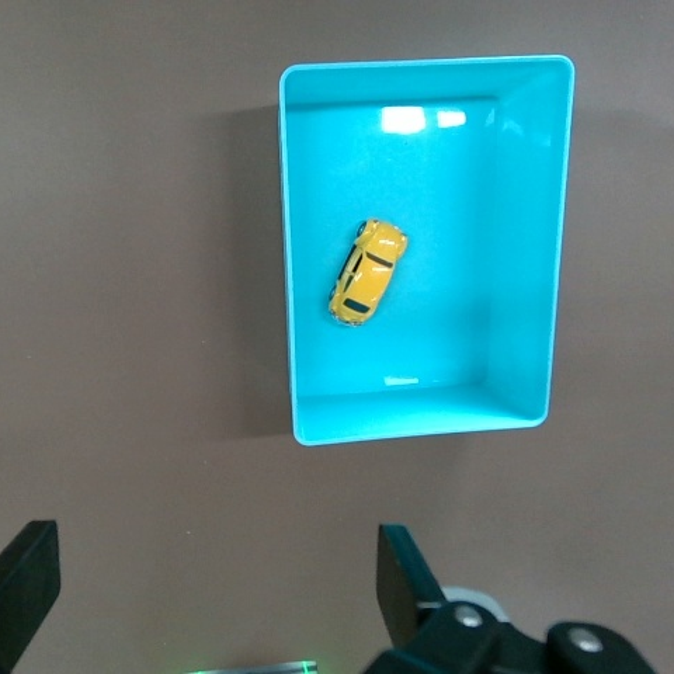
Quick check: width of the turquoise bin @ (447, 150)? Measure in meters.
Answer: 0.250 meters
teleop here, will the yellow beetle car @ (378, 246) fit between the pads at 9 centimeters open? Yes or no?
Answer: yes
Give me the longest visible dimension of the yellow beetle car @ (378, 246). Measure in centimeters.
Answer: 10.8 centimeters
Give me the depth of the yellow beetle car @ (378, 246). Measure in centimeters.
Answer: 53.0 centimeters
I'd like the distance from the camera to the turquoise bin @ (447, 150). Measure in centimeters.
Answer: 54.0 centimeters
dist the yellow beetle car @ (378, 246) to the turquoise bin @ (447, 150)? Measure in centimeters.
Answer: 12.2 centimeters
